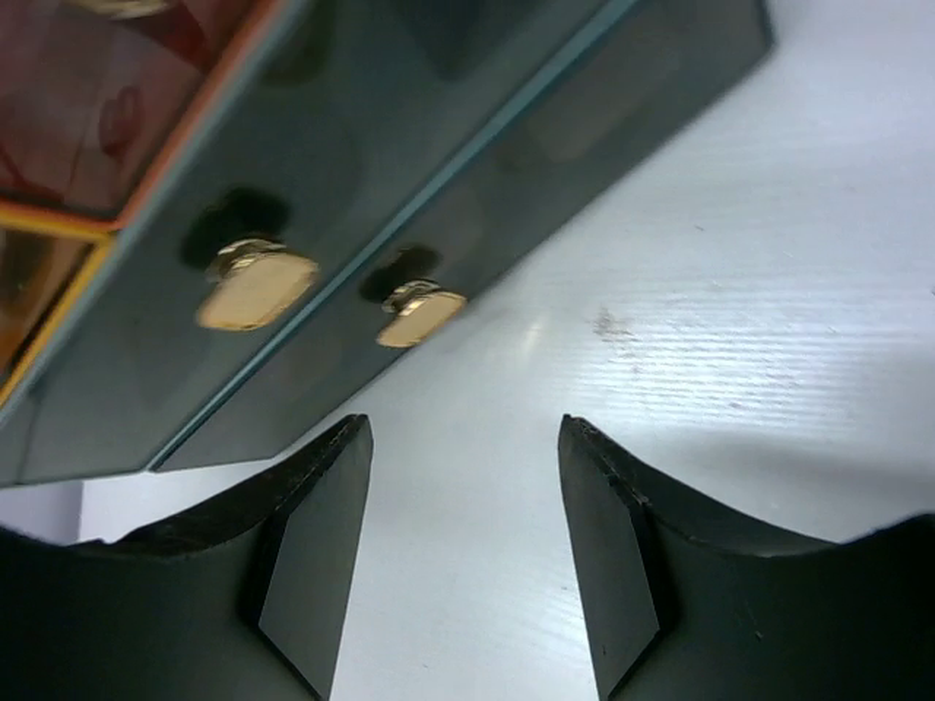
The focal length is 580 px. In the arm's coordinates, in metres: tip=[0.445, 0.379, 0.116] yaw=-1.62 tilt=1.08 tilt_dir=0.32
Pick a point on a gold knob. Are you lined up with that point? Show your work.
Gold knob: at (424, 307)
Going straight down, the gripper lands at: (613, 421)
Error right in the picture ≈ -0.056 m
Error up in the picture ≈ 0.046 m
Picture right, in the arm's axes = (cos(yaw), sin(yaw)) = (cos(-1.62), sin(-1.62)) = (-0.049, -0.999)
Picture up, in the arm's axes = (-sin(yaw), cos(yaw)) = (0.999, -0.049)
Move = error right × picture right + error up × picture up = -0.056 × (-0.049, -0.999) + 0.046 × (0.999, -0.049) = (0.049, 0.054) m
Goal = tip + move = (0.445, 0.379) + (0.049, 0.054) = (0.494, 0.433) m
Distance to move = √(0.049² + 0.054²) = 0.073 m
Lined up (within 0.02 m)? 0.073 ≥ 0.02, so no
